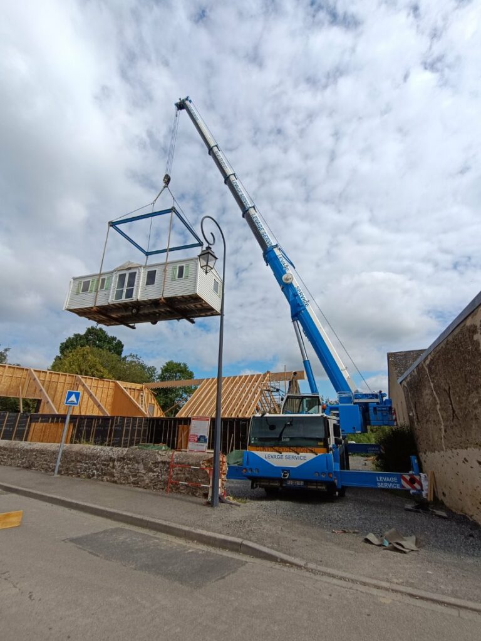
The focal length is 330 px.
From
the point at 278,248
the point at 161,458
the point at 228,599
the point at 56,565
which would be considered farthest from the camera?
the point at 278,248

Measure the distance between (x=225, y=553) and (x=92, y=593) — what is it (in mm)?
2192

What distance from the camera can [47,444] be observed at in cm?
1202

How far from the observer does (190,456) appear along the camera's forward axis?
8.44 m

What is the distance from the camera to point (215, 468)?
25.2ft

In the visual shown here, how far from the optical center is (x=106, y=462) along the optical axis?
9.91 m

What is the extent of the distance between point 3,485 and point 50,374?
15275mm

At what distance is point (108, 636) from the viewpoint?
9.52 feet

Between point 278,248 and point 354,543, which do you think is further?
point 278,248

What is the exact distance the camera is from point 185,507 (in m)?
7.29

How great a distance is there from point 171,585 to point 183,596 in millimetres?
354

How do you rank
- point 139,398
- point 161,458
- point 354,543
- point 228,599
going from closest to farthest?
point 228,599 < point 354,543 < point 161,458 < point 139,398

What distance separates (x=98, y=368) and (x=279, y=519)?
34.4 metres

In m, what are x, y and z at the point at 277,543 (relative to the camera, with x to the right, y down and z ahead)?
(0.60, 3.62, 5.38)

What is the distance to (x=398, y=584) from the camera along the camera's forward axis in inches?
158

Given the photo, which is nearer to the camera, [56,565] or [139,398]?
[56,565]

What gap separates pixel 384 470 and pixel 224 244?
9.65m

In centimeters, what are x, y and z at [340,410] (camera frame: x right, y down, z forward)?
(339, 307, 1125)

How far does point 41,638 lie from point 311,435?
6622mm

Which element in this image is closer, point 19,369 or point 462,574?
point 462,574

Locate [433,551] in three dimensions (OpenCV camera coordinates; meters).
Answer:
(3.06, 3.67, 5.28)

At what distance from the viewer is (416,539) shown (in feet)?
18.7

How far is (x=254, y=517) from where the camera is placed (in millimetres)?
6805
